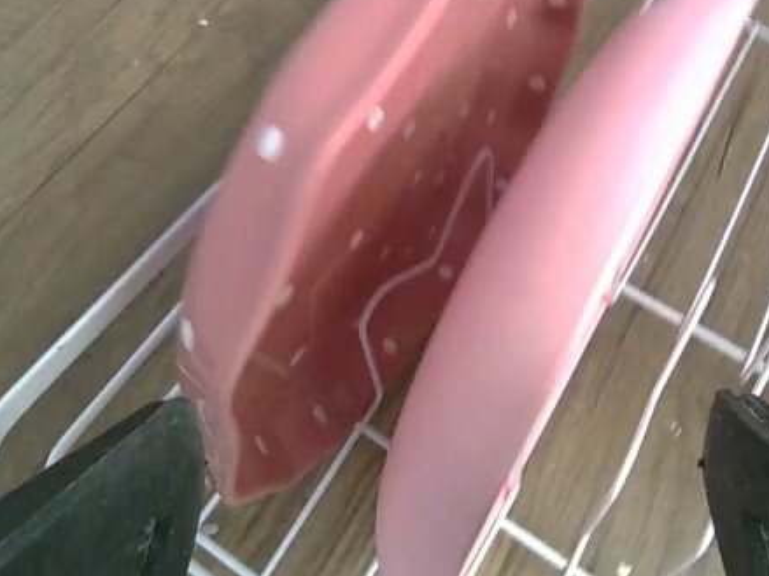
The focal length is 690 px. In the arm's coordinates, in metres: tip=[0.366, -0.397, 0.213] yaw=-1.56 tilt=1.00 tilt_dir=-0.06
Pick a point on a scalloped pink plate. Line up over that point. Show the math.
Scalloped pink plate: at (566, 228)
Going straight down, the gripper lands at: (437, 477)
Offset right in the image ≈ 0.020 m
Offset up in the image ≈ 0.036 m
Image right, in the arm's axes = (cos(yaw), sin(yaw)) = (cos(-1.56), sin(-1.56)) = (0.011, -1.000)
Image up, in the arm's axes = (-sin(yaw), cos(yaw)) = (1.000, 0.011)
Move = offset right × image right + offset up × image up = 0.020 × (0.011, -1.000) + 0.036 × (1.000, 0.011) = (0.036, -0.020) m
Target = tip + move = (0.366, -0.397) + (0.036, -0.020) = (0.402, -0.417) m
Length of the move = √(0.036² + (-0.020)²) = 0.041 m
Lined up to begin with (within 0.02 m)? 0.041 ≥ 0.02, so no
